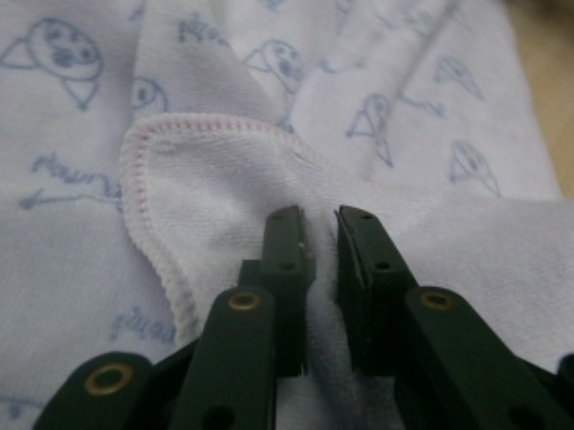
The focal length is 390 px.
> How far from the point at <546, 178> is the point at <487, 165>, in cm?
4.2 cm
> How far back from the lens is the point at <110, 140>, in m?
0.119 m
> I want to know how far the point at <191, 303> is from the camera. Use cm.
9.0 cm
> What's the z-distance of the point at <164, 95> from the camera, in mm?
132 mm
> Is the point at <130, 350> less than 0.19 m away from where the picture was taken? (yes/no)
yes
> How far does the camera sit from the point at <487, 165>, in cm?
17.7 cm
